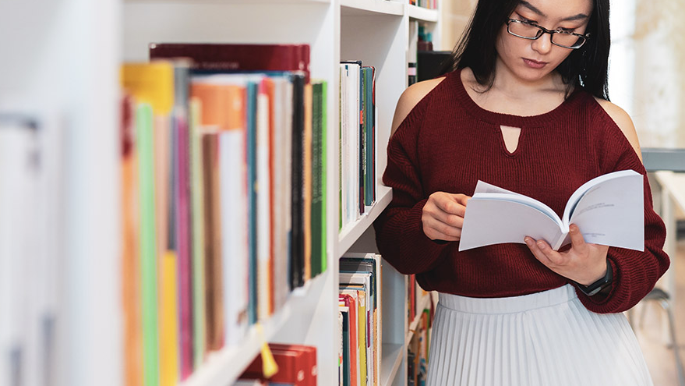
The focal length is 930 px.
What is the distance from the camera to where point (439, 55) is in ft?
7.84

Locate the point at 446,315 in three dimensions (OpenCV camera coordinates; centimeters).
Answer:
(21, 25, 195)

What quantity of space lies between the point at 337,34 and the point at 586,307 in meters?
0.87

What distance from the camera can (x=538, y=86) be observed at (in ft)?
6.39

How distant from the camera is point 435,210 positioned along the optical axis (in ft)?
5.69

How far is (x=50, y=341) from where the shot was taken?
0.55m

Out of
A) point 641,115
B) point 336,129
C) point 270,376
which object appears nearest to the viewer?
point 270,376

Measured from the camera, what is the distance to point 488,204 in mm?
1487

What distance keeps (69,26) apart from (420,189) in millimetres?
1434

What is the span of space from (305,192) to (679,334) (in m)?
2.40

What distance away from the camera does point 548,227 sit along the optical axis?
1585 mm

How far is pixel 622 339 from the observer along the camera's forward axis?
190 cm

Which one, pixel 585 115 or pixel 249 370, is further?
pixel 585 115

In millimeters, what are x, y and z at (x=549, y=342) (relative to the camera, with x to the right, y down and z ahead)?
(402, 292, 1859)

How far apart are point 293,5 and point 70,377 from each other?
0.78 m

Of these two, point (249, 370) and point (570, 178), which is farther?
point (570, 178)

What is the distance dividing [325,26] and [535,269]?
2.58 feet

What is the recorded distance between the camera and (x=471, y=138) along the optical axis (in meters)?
1.87

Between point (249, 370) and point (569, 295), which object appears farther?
point (569, 295)

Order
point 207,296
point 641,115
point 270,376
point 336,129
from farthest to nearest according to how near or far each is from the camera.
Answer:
point 641,115 → point 336,129 → point 270,376 → point 207,296

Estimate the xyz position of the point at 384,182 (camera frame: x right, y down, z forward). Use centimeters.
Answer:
(9, -2, 200)

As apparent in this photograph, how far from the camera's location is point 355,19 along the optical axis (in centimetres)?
208

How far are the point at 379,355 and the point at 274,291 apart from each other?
0.93 m
